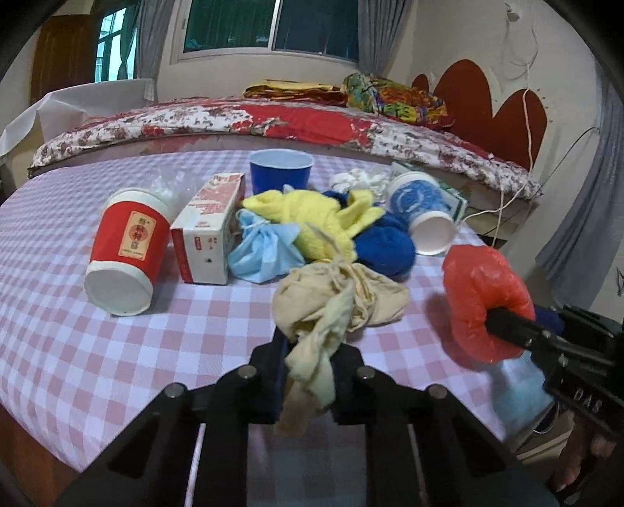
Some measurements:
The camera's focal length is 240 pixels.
[INFO] the point at (350, 361) depth value: 8.7 cm
[INFO] the point at (324, 188) to the point at (420, 399) straight line: 31.4 cm
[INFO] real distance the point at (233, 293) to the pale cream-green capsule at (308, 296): Pale cream-green capsule not found
[INFO] farther one between the point at (478, 371) and the crumpled beige cloth: The point at (478, 371)
[INFO] camera range to the bed at (270, 123): 46.3 cm
[INFO] distance the point at (230, 265) to the yellow cloth at (312, 218): 7.0 cm
